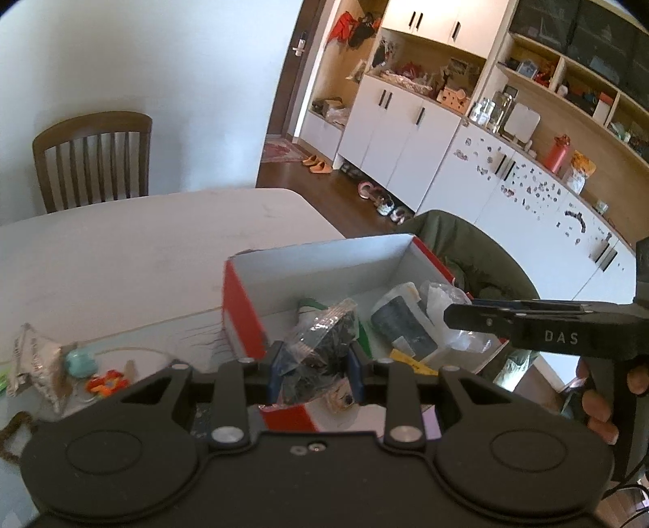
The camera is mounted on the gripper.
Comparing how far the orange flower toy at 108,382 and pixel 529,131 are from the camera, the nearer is the orange flower toy at 108,382.
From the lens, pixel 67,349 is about 9.2 inches away.
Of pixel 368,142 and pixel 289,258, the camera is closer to pixel 289,258.
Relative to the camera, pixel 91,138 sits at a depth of 29.3 inches.
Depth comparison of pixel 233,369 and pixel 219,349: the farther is pixel 219,349.
